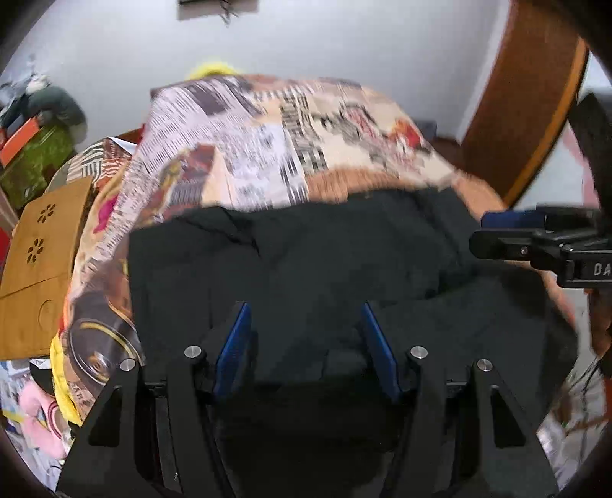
The spot at pixel (147, 329) is at a depth of 182 mm.
From the lens, the black garment located at (306, 268) is about 239 mm away.
The scene depth at the spot at pixel (380, 138) is 519 mm.
Of the spot at pixel (372, 169) and the spot at pixel (266, 48), the more distant from the viewpoint is the spot at pixel (266, 48).
The distance separating the spot at pixel (266, 48) and the spot at pixel (372, 169) is roughly 1126 mm.
